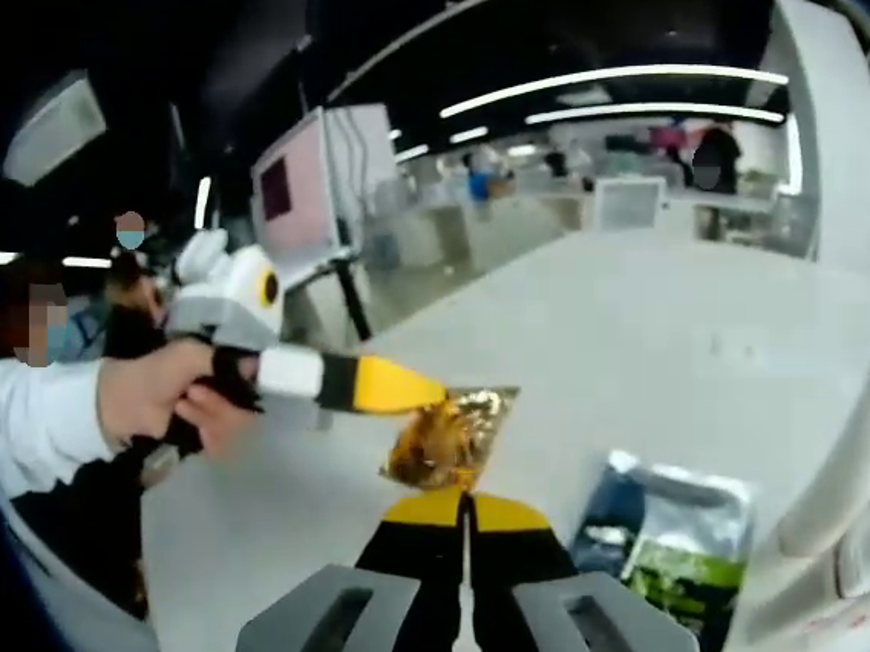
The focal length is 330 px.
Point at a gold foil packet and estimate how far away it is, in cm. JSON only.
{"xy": [443, 449], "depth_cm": 15.7}
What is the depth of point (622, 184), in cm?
128.1
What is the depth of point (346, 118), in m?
3.124
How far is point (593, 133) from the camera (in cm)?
331.5
